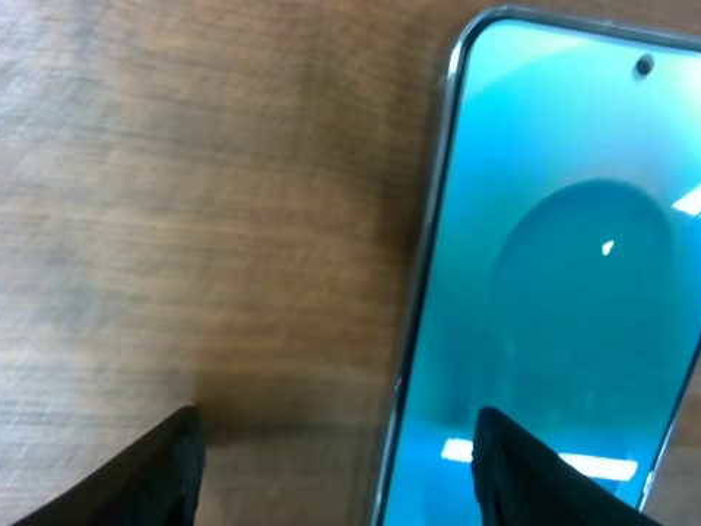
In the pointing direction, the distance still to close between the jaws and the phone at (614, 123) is 19 mm.
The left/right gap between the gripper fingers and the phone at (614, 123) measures 51 mm right.
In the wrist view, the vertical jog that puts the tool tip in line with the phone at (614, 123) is 57 mm up.
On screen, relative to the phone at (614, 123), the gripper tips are lower.
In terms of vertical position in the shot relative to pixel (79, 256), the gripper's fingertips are further down.
